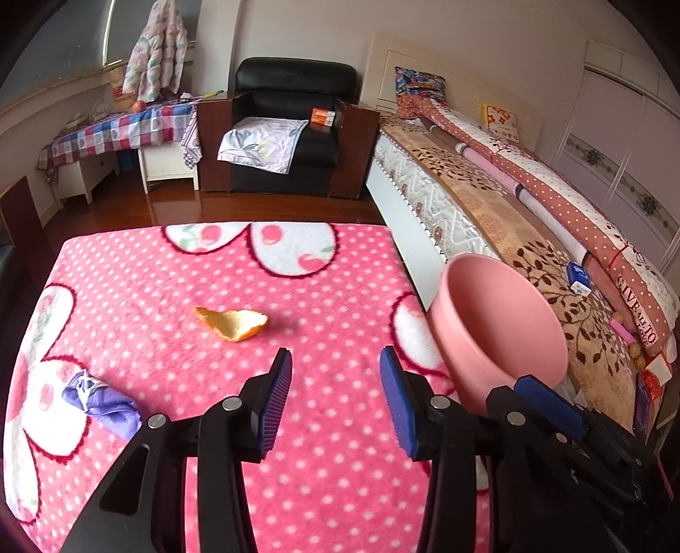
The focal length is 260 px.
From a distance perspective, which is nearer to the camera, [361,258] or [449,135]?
[361,258]

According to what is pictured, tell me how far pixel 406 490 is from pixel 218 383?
18.2 centimetres

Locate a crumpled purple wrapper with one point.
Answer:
(102, 404)

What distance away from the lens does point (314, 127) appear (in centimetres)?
128.0

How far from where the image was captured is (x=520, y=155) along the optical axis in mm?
677

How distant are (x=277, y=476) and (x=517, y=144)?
2458mm

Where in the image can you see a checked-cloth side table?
(119,136)

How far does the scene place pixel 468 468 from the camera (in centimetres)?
4.8

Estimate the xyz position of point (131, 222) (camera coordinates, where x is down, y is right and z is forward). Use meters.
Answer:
(-0.358, -1.116, 1.057)

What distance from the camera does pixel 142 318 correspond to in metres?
0.22

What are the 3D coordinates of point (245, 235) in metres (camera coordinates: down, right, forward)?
(-0.068, -0.119, 0.318)

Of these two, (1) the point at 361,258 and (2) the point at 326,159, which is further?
(2) the point at 326,159

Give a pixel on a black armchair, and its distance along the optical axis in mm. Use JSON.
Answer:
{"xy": [316, 147], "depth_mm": 1178}

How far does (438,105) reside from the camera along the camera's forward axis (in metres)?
1.14

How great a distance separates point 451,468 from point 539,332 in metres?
0.40

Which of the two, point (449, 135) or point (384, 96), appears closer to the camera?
point (449, 135)

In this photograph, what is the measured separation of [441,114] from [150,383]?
1507 millimetres

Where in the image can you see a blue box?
(579, 279)

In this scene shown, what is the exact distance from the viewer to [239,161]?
3.722 ft

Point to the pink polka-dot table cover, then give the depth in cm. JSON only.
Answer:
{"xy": [128, 298], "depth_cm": 22.7}

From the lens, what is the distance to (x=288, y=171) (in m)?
1.26

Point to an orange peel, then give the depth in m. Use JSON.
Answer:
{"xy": [232, 323], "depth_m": 0.236}

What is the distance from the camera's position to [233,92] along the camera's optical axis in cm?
119.7
